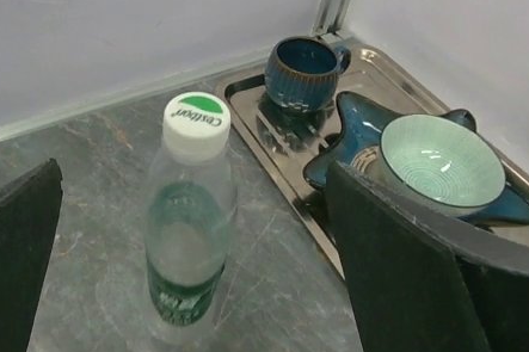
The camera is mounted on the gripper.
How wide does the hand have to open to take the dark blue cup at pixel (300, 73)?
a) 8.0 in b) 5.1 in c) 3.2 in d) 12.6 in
c)
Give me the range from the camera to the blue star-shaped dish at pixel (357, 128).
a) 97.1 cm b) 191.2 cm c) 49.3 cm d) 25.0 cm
c)
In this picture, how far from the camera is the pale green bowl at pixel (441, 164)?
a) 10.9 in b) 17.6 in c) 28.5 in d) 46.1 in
b)
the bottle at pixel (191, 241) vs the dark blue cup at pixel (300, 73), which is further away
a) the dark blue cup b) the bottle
a)
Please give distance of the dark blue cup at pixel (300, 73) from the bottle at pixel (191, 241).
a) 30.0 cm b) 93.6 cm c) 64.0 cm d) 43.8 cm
a)
